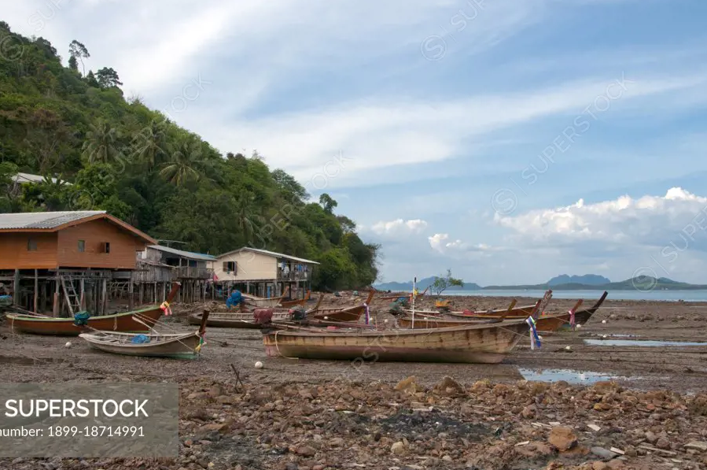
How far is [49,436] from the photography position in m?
7.99

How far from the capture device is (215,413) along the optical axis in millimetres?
9630

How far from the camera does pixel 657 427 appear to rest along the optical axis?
9.37 metres

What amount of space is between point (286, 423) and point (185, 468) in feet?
7.39

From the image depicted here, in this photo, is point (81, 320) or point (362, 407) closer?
point (362, 407)

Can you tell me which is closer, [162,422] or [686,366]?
[162,422]

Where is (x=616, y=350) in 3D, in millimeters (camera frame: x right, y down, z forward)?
(9174, 4041, 21877)

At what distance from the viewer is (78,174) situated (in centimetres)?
4893

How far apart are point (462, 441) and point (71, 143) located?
65.5 m

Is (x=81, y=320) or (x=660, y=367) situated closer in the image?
(x=660, y=367)

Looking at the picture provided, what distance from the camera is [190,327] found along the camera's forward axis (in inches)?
1235

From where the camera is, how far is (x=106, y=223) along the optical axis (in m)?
31.7

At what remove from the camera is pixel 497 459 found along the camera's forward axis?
25.2ft

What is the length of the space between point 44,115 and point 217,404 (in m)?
61.1

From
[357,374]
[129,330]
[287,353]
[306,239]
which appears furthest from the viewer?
[306,239]

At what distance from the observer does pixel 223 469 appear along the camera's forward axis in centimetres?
697

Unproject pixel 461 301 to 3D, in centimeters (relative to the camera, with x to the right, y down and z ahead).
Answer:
(1224, 761, 7118)

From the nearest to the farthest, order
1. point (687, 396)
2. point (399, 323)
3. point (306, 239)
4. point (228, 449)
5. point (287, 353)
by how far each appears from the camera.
point (228, 449) < point (687, 396) < point (287, 353) < point (399, 323) < point (306, 239)

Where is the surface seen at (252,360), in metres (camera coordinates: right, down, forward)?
(-3.12, 3.87, 19.35)

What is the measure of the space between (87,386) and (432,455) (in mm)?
7369

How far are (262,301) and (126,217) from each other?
56.6 feet

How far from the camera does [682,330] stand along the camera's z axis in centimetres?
3221

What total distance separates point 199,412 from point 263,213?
233 feet
